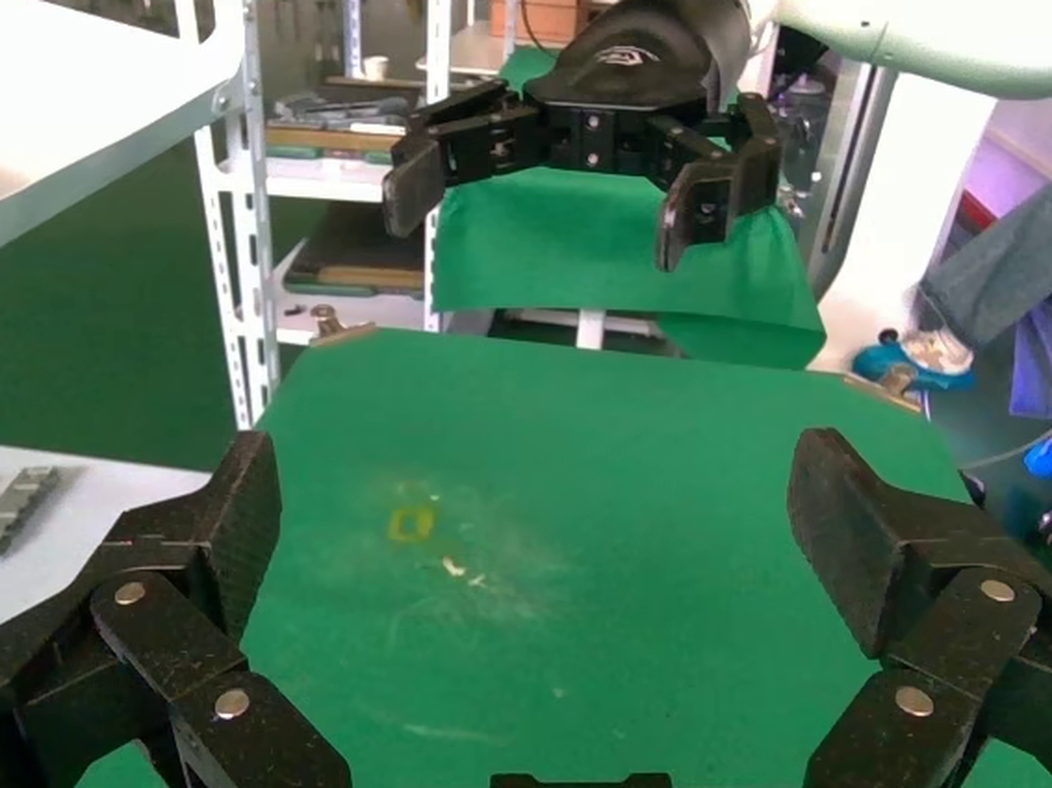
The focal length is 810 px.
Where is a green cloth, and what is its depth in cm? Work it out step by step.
Location: (546, 228)
Edges: (439, 223), (811, 296)
Apparent size = sqrt((811 - 439)**2 + (296 - 223)**2) = 379 px
Actual size ~ 63.5 cm
Distance = focal length * actual size / apparent size = 810 * 63.5 / 379 = 135.7 cm
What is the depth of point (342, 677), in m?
0.475
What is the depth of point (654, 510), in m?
0.622
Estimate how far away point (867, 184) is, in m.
1.930
